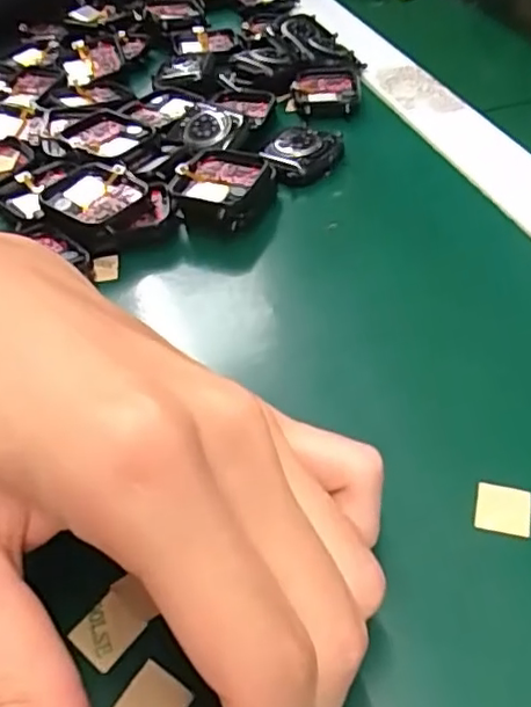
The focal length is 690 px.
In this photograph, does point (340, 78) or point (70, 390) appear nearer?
point (70, 390)

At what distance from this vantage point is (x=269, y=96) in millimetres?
376

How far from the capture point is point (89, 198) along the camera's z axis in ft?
1.010

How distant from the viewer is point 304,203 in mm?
328

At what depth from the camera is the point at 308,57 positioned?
39.4 cm

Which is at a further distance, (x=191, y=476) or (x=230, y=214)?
(x=230, y=214)

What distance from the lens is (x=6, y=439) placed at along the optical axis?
14.5 cm

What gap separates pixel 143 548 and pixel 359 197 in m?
0.231

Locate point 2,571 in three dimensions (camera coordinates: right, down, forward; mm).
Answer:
(-53, 44, 150)

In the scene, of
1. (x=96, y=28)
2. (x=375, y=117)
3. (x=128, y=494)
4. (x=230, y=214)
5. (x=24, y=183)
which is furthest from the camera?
(x=96, y=28)

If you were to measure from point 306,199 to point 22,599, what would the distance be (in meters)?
0.229

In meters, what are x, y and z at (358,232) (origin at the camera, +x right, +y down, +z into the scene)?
(0.043, -0.056, 0.311)

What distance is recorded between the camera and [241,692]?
0.430ft

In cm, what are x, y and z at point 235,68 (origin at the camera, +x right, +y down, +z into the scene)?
(-1.8, -17.0, 39.8)

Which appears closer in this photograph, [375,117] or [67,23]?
[375,117]

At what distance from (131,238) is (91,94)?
0.153 m

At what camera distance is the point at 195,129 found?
34.7cm

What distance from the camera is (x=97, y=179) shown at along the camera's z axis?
0.314m

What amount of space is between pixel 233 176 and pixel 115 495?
0.211 meters

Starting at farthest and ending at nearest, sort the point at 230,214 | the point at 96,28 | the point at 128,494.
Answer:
1. the point at 96,28
2. the point at 230,214
3. the point at 128,494

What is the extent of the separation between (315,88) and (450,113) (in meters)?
0.078

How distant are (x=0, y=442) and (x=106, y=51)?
13.80 inches

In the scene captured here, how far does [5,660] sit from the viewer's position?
143 mm
